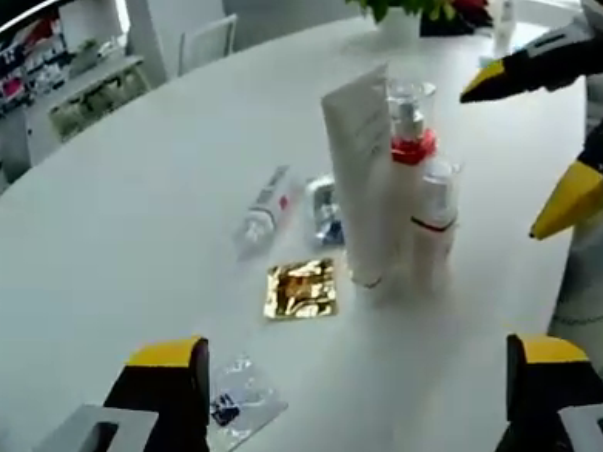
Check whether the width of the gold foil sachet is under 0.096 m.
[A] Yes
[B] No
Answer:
[A] Yes
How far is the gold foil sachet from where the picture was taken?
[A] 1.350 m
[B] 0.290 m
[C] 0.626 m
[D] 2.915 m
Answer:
[B] 0.290 m
